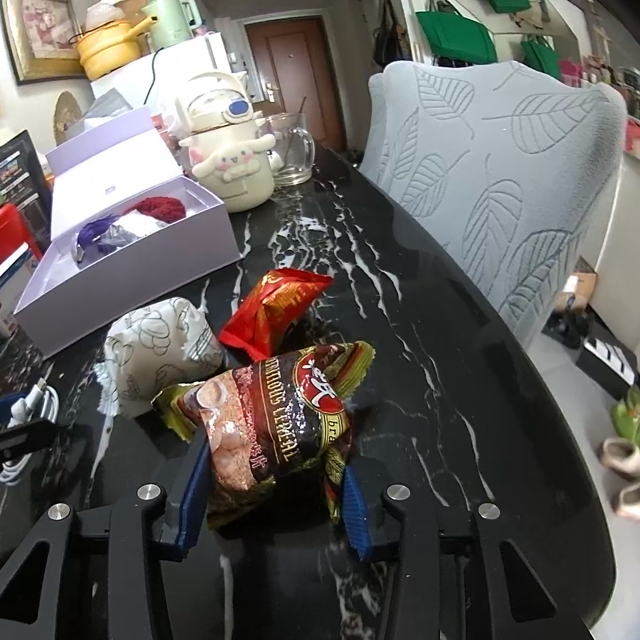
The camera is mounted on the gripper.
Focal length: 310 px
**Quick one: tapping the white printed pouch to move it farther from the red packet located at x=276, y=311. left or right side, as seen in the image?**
right

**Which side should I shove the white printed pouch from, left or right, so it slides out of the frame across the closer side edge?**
right

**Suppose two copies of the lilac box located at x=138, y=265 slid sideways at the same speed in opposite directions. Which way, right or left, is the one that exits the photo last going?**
right

